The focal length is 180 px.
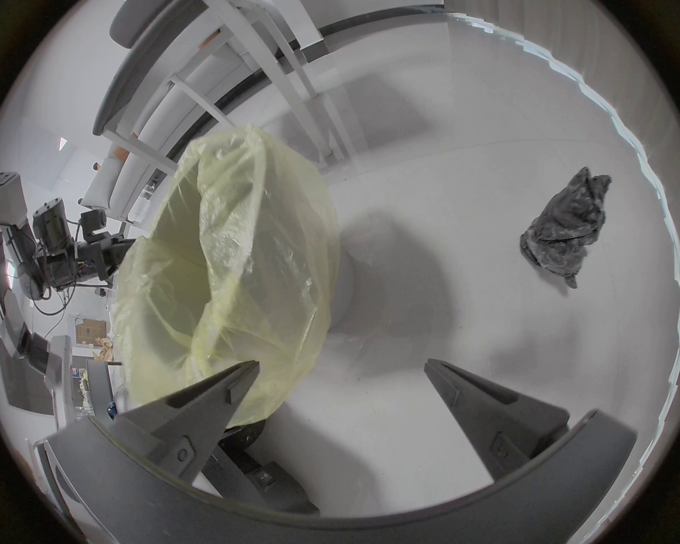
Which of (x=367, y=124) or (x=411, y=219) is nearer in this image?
(x=411, y=219)

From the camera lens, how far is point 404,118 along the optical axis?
342 millimetres

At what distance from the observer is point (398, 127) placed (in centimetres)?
34.4

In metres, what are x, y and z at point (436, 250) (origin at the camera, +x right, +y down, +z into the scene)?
(0.152, -0.035, 0.269)

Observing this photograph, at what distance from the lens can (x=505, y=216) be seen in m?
0.232

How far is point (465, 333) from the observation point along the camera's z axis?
0.752ft

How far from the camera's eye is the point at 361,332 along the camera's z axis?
0.287 m

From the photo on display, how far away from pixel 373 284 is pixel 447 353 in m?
0.157

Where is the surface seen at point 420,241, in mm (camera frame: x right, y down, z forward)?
(131, -51, 281)

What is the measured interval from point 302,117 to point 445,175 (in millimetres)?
295

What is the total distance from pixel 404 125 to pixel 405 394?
21.04 inches

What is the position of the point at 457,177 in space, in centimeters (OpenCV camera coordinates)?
(21.3, -17.2, 27.4)

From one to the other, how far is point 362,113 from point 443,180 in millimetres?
309

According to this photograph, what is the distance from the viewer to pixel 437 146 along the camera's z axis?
0.300 m

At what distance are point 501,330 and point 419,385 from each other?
14.7 cm

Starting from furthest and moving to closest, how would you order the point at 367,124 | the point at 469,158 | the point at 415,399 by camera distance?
the point at 367,124 → the point at 469,158 → the point at 415,399

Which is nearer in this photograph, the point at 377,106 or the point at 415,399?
the point at 415,399

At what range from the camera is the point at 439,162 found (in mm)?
292

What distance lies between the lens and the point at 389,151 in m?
0.338

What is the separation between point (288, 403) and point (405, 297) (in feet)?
0.976

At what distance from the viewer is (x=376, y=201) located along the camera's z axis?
1.064 ft

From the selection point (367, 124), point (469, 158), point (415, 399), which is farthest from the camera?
point (367, 124)

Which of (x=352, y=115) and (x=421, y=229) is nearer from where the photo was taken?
(x=421, y=229)
